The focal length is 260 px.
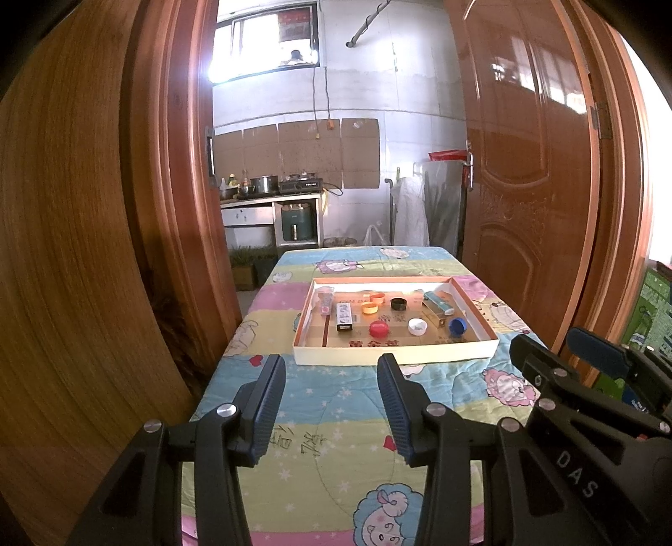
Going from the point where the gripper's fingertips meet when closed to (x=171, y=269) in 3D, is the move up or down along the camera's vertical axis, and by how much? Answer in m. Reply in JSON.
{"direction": "up", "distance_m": 0.066}

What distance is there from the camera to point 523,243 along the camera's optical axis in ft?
2.278

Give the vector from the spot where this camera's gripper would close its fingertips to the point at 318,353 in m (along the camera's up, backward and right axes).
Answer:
(-0.046, -0.208, -0.020)

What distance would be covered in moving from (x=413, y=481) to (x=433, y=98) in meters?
2.685

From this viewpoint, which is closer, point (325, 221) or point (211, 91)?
point (211, 91)

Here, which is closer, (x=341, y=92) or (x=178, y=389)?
(x=178, y=389)

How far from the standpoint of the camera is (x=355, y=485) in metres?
0.192

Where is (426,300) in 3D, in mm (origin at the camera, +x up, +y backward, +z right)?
(-14, -492, 185)

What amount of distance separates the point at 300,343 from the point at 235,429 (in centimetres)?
30.4

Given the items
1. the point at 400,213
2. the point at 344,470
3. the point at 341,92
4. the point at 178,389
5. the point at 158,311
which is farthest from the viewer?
the point at 341,92

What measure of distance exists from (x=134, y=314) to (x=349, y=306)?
34.5 centimetres

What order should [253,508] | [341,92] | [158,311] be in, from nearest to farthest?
1. [253,508]
2. [158,311]
3. [341,92]

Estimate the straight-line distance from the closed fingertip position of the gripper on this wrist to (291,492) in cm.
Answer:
16.4

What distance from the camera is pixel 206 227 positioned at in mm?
336

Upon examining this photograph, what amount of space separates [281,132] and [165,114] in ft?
7.035

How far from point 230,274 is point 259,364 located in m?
0.173

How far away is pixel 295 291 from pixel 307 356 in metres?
0.240

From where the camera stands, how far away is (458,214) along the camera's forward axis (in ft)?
4.281

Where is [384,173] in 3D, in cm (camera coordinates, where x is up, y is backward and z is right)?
(107.5, -211.2, 46.2)

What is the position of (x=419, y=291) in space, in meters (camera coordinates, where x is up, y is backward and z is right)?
(0.003, -0.526, 0.182)

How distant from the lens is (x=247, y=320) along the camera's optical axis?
0.456m

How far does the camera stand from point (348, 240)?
221.4 cm

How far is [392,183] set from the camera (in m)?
2.127

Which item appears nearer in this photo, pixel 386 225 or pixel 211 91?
pixel 211 91

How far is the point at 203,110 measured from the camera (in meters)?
0.279

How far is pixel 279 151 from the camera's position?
6.656ft

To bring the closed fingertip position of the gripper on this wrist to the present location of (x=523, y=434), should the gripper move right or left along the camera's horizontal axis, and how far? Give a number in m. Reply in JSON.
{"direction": "right", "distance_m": 0.061}
